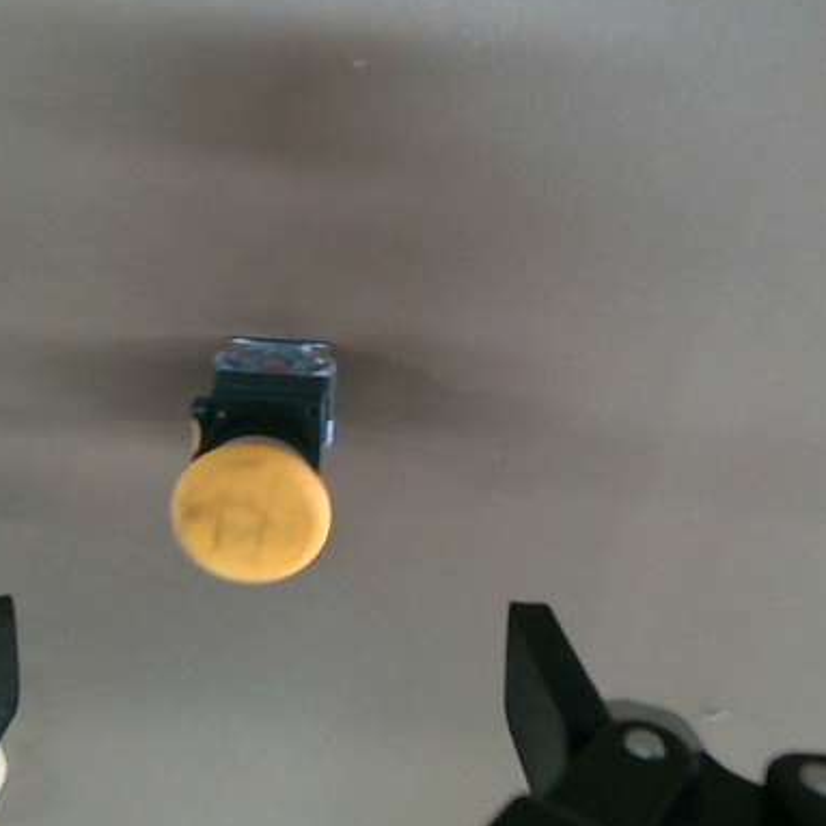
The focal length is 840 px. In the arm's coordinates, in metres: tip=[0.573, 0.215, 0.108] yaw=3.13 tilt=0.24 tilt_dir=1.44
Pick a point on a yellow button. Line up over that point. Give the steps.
Yellow button: at (249, 505)
Where the gripper would land: (281, 520)
Error right in the picture ≈ -0.008 m
Error up in the picture ≈ 0.004 m
Picture right, in the arm's axes = (cos(yaw), sin(yaw)) = (cos(3.13), sin(3.13)) = (-1.000, 0.012)
Picture up, in the arm's axes = (-sin(yaw), cos(yaw)) = (-0.012, -1.000)
Move = error right × picture right + error up × picture up = -0.008 × (-1.000, 0.012) + 0.004 × (-0.012, -1.000) = (0.008, -0.004) m
Target = tip + move = (0.573, 0.215) + (0.008, -0.004) = (0.581, 0.211) m
Length of the move = √(0.008² + (-0.004)²) = 0.009 m
Lined up before moving (within 0.02 m)? 0.009 < 0.02, so yes
